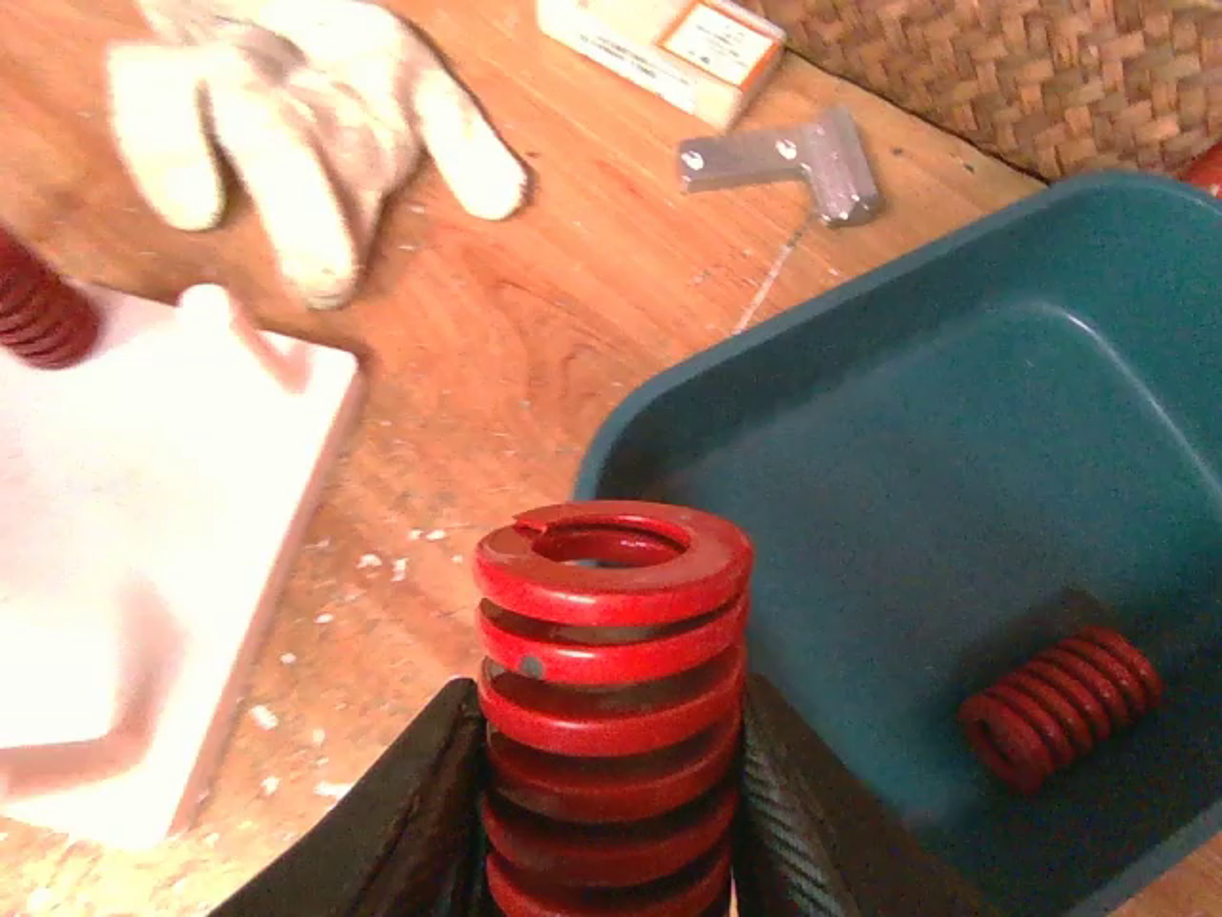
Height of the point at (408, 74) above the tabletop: 2.0 cm.
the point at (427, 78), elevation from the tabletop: 1.5 cm.
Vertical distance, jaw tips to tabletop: 15.0 cm.
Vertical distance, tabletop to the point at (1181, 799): 5.7 cm.
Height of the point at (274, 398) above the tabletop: 1.6 cm.
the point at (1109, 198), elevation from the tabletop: 6.1 cm.
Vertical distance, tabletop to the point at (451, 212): 0.0 cm.
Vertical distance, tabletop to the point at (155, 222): 0.0 cm.
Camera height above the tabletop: 25.1 cm.
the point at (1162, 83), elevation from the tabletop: 6.5 cm.
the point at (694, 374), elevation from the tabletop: 6.7 cm.
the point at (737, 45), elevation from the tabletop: 1.8 cm.
